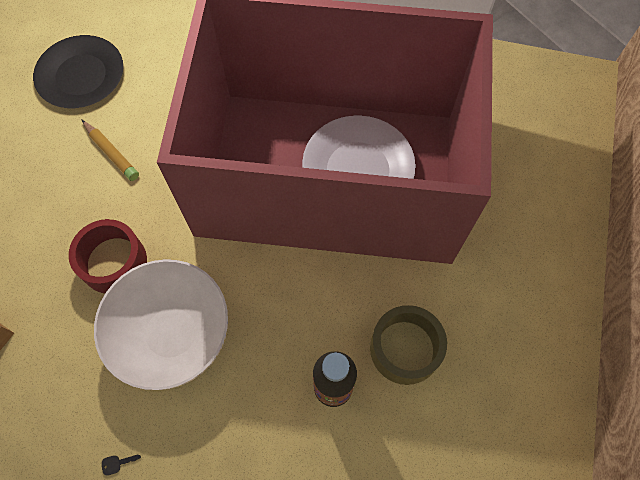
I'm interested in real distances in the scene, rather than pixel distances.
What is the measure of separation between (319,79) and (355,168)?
145 millimetres

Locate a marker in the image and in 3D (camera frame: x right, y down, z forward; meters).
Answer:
(111, 152), at (-0.319, -0.134, 0.937)

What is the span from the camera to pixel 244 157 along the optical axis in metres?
0.951

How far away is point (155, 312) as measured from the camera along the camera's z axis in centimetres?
85.5

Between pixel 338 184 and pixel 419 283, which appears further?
pixel 419 283

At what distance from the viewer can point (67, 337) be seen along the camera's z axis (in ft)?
2.777

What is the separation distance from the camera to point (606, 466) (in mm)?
745

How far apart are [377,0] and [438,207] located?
1655 millimetres

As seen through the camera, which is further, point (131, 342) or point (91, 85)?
point (91, 85)

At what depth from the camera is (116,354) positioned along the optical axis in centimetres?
80.9

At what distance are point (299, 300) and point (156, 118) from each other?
38.2cm

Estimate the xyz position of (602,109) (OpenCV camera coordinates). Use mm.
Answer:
(455, -210, 987)

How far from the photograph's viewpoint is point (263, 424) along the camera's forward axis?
2.632 ft

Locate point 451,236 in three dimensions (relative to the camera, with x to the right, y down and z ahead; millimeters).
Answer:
(171, -5, 797)

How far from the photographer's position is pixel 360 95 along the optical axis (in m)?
0.951

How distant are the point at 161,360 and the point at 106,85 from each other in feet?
1.521

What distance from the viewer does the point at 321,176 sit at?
69.3 cm
